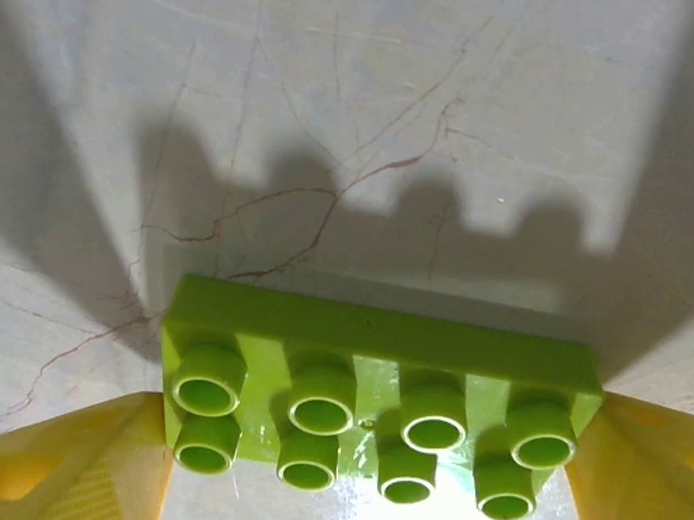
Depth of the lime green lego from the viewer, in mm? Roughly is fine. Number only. 76
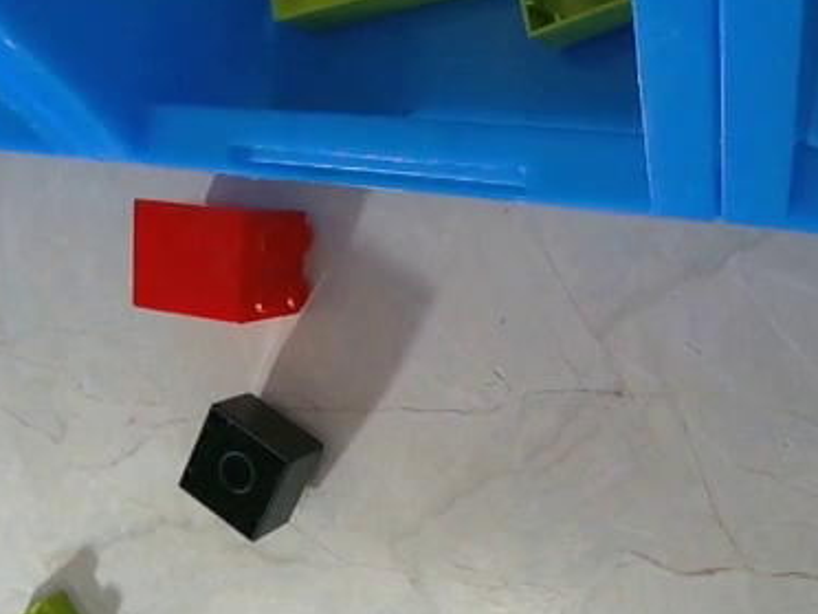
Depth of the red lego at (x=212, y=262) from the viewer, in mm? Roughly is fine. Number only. 240
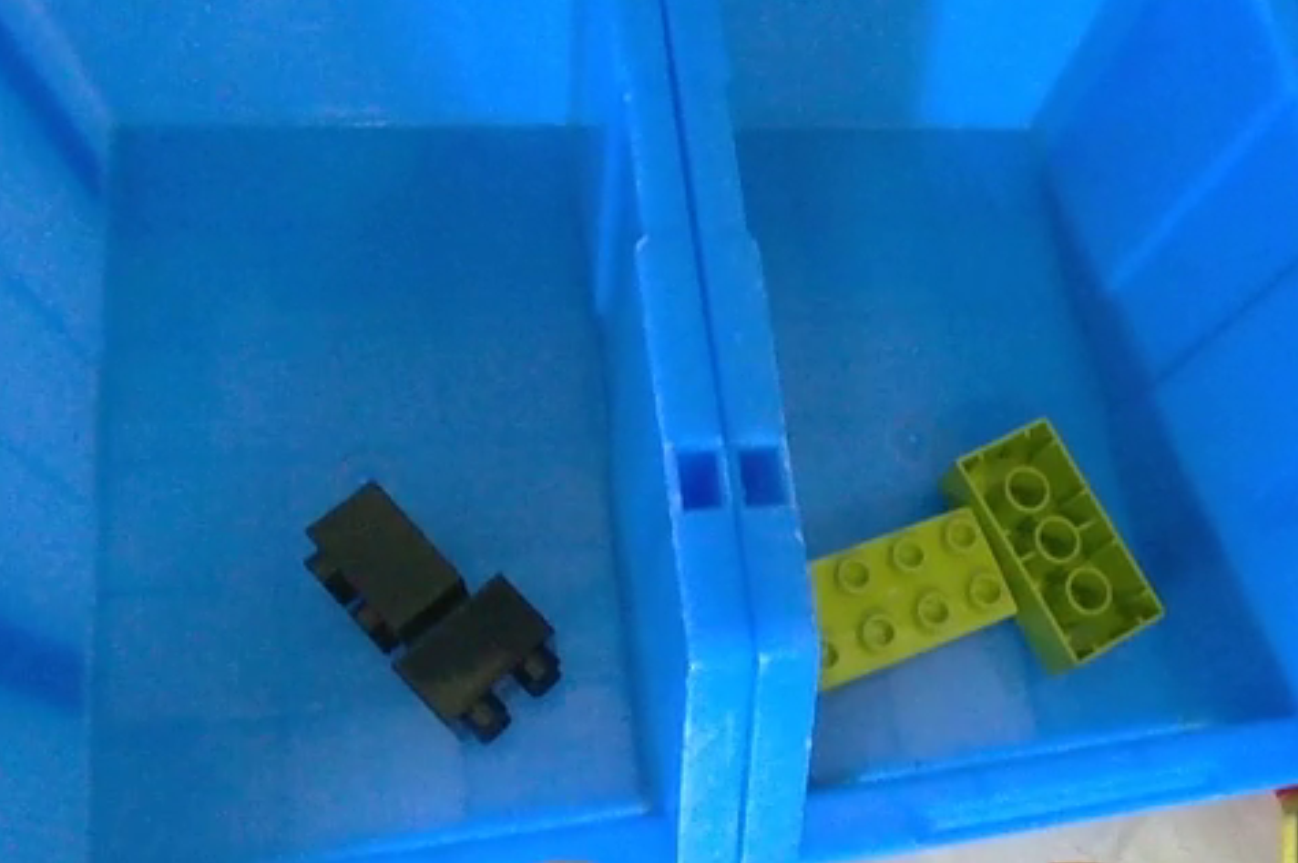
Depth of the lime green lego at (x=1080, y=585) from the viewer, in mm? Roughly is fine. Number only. 297
